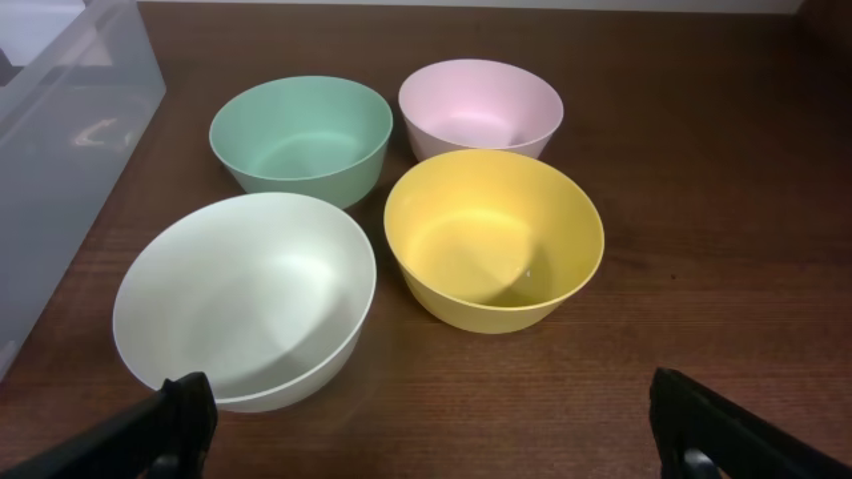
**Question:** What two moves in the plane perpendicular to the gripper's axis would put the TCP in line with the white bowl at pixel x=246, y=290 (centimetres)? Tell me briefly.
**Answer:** Move the gripper 10.4cm left and 6.2cm down.

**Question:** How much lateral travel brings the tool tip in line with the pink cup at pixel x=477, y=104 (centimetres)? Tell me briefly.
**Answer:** About 4.5cm right, I think.

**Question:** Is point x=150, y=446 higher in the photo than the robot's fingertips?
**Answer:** No.

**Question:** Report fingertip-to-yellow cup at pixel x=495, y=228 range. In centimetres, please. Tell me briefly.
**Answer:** Around 21.0cm to the yellow cup at pixel x=495, y=228.

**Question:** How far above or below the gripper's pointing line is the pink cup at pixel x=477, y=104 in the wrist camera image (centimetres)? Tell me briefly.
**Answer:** Go 2.1cm up.

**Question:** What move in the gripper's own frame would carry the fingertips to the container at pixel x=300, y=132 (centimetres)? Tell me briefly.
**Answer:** The move is 10.0cm left, 0.4cm up and 28.0cm forward.

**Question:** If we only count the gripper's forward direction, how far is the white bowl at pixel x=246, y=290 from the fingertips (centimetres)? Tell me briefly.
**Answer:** About 14.5cm along the axis.

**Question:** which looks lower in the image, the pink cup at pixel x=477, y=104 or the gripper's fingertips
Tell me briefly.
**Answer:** The gripper's fingertips are lower in the image.

